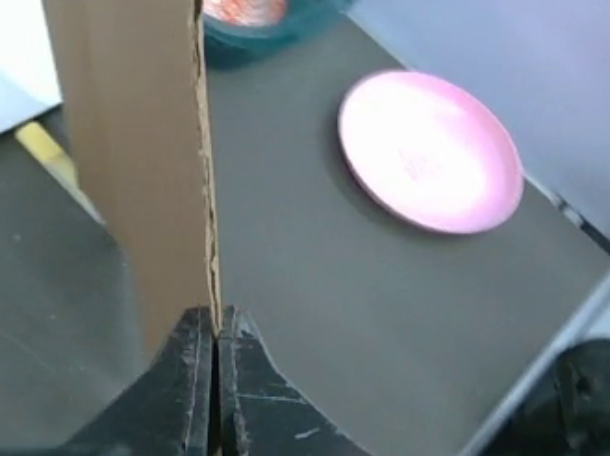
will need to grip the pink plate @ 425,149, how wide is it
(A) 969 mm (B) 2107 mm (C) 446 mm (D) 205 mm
(D) 205 mm
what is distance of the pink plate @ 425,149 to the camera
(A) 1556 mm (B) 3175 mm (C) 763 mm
(C) 763 mm
